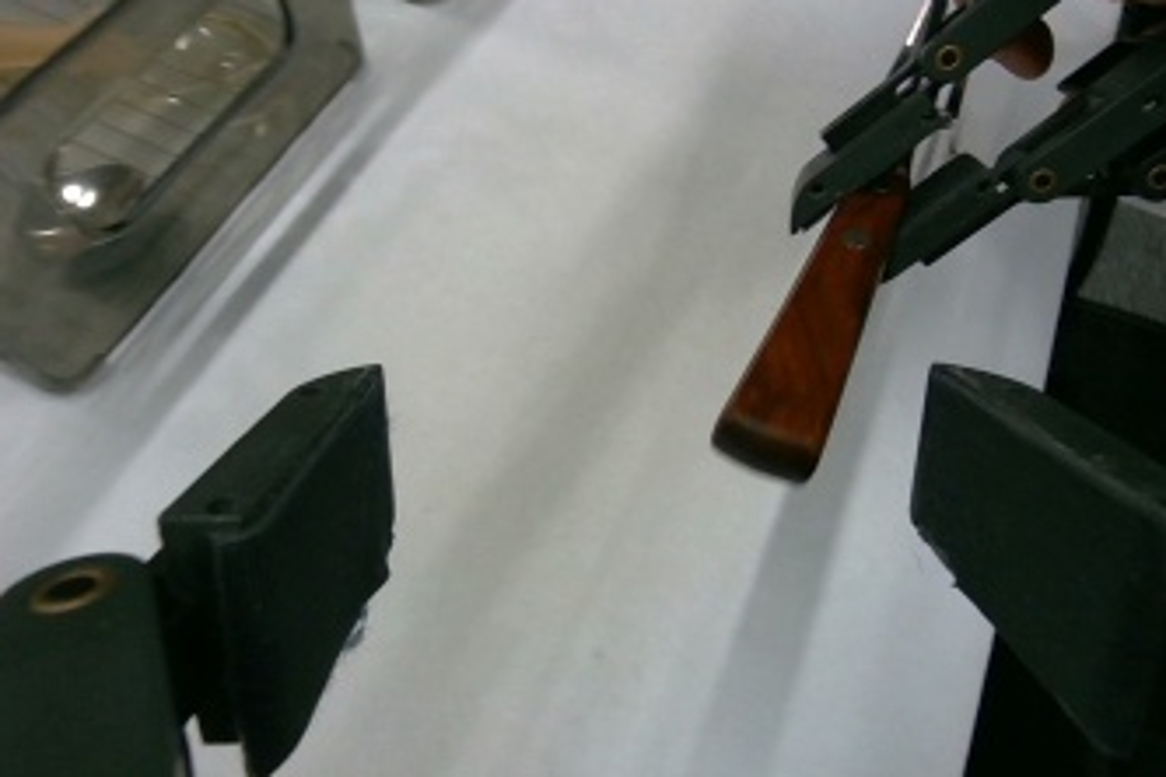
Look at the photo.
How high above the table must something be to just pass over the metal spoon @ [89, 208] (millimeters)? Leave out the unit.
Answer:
54
